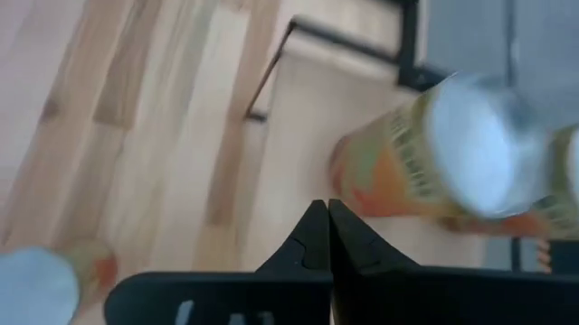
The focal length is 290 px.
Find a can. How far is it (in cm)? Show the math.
Pixel: (419, 165)
Edges: (436, 215), (439, 84)
Size in pixels = √((439 − 436)² + (215 − 84)²) = 131 px
Real size ≈ 6.0 cm
Depth = focal length × real size / size in pixels = 290 × 6.0 / 131 = 13.3 cm
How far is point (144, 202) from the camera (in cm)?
30.4
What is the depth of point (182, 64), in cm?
34.2
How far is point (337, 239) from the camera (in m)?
0.079
